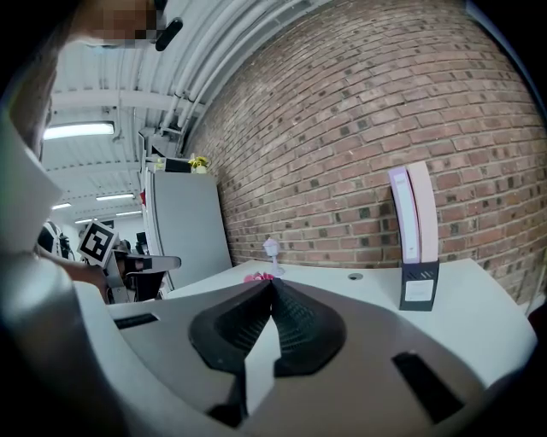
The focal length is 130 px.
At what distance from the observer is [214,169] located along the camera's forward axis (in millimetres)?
1193

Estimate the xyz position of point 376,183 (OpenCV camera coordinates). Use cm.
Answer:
(39.0, -12.7, 41.0)

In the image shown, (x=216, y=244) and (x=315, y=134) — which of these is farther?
(x=216, y=244)

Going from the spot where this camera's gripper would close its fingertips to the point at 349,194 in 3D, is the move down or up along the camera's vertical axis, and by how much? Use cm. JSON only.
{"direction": "up", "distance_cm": 14.4}

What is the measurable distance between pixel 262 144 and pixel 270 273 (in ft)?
2.512

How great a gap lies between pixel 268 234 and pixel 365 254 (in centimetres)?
54.3

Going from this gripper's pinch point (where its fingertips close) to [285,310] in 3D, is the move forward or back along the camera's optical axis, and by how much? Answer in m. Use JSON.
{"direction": "back", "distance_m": 0.024}

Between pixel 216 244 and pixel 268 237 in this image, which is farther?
pixel 216 244

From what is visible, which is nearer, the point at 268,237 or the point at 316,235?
the point at 316,235

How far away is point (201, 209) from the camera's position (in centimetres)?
92.5

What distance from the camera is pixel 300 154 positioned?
0.601m

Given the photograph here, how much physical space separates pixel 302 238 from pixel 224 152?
998mm

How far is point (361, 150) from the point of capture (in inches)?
16.65

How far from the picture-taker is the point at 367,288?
33.4 centimetres

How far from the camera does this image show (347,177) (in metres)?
0.480

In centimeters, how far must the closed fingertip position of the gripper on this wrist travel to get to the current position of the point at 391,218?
53.2

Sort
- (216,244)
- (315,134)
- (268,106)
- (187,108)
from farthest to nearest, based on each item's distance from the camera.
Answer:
(187,108), (216,244), (268,106), (315,134)

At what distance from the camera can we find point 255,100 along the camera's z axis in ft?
2.419

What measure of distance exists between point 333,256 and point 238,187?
2.640 feet

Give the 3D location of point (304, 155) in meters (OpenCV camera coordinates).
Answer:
(0.148, -0.296, 0.588)

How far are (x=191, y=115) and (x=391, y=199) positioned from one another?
2.149 m

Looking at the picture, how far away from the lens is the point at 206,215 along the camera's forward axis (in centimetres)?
95.1

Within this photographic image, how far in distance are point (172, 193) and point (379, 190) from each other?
118.2 cm

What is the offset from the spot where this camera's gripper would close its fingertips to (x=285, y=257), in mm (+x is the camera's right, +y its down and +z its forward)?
(70, 191, 638)

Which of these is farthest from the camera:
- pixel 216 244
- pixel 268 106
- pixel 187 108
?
pixel 187 108

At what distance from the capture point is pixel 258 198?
832 mm

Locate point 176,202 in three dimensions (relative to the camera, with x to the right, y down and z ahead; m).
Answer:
(-0.692, -0.096, 0.784)
